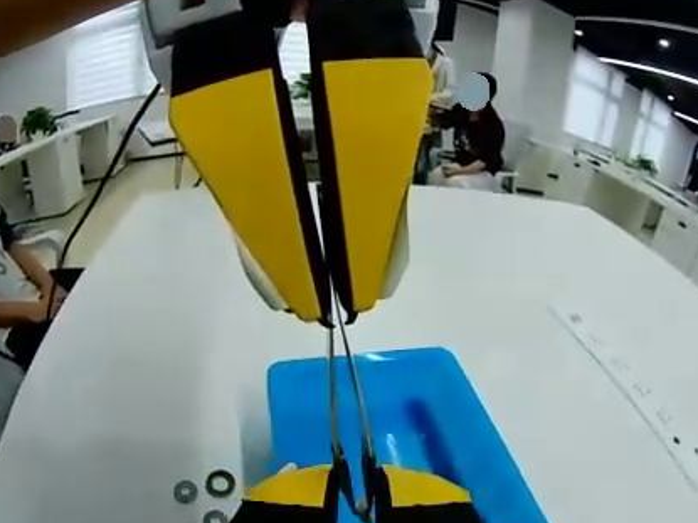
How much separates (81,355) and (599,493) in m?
0.443

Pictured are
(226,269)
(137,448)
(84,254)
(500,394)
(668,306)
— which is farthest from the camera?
(84,254)

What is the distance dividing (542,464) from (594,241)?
61.7 centimetres

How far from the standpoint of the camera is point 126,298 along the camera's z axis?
12.93 inches

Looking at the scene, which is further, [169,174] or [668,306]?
[169,174]

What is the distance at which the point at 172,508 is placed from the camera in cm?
15.3

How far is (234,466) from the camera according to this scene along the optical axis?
18.8 cm

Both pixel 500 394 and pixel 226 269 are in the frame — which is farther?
pixel 226 269

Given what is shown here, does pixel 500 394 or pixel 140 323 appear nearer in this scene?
pixel 500 394

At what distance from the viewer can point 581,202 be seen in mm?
2477

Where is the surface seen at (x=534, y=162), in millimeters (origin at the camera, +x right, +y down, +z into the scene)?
(2002, -1148, 3440)

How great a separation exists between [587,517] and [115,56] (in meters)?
5.007

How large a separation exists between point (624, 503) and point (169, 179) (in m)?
3.864

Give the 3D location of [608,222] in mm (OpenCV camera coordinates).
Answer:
(720, -133, 804)

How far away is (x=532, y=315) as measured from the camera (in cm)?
36.7

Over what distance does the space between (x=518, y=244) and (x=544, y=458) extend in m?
0.408

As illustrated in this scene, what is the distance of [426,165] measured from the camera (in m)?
2.241

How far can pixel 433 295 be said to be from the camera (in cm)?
38.5

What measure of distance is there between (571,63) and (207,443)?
5.002m

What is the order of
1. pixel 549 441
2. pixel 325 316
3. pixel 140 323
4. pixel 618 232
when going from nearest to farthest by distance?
pixel 325 316, pixel 549 441, pixel 140 323, pixel 618 232

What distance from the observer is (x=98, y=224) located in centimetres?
228.0

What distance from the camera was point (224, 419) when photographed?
21.9 centimetres

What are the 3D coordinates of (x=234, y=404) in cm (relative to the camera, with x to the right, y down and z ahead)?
(-8.4, 10.1, 23.2)
